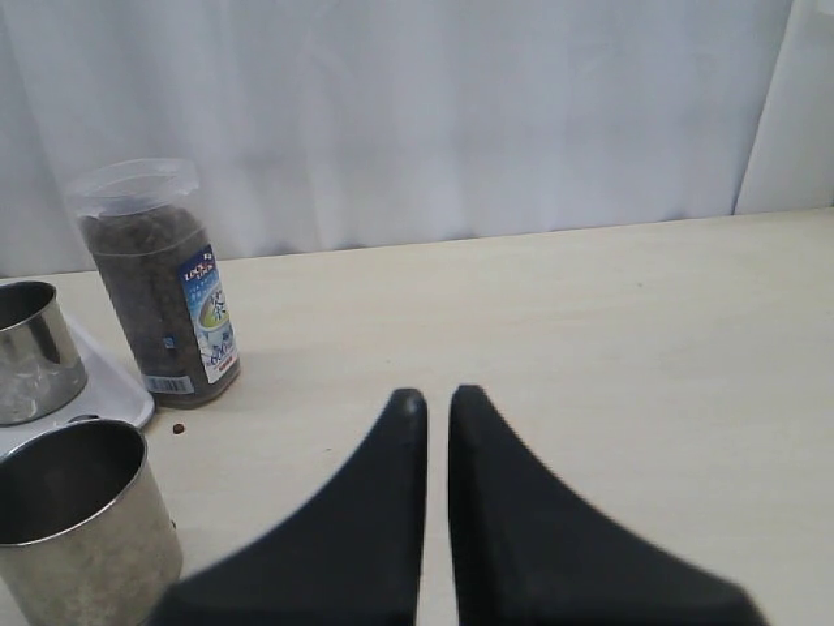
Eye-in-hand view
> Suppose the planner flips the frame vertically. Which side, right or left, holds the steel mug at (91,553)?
Left.
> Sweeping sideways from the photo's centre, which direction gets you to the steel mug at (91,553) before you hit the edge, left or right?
Left.
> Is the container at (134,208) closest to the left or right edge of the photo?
Left.
